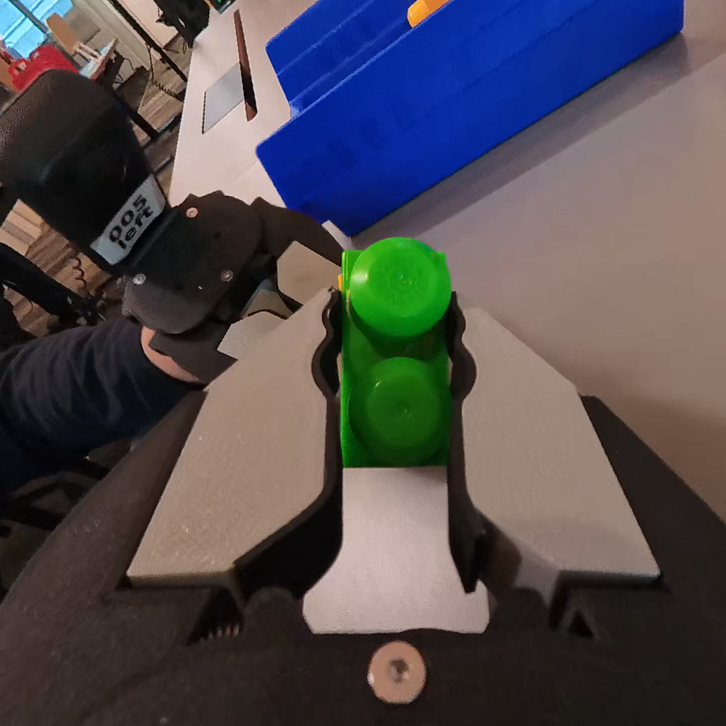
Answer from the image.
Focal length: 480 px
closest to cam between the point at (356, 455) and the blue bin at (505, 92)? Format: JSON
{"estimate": "point at (356, 455)"}
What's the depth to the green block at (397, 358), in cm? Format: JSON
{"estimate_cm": 12.3}
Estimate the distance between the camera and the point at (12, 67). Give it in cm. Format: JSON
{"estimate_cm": 365.6}
